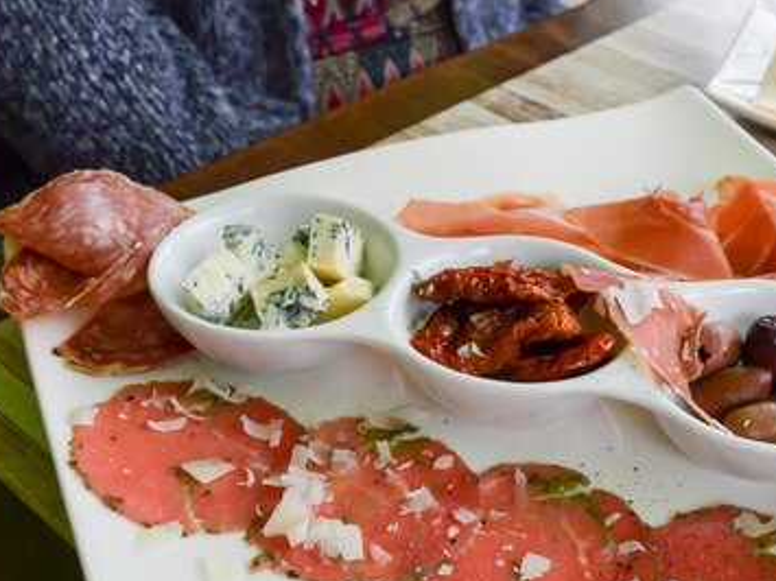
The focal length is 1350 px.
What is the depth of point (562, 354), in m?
0.436
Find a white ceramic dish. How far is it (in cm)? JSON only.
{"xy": [530, 398], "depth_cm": 42.1}
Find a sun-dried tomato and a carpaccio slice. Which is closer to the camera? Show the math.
Sun-dried tomato: at (495, 285), depth ~ 44.3 cm
Carpaccio slice: at (541, 564), depth ~ 40.0 cm
Comparison: 40.0 < 44.3
Closer to the camera: carpaccio slice
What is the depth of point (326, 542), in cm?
40.0
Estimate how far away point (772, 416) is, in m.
0.420
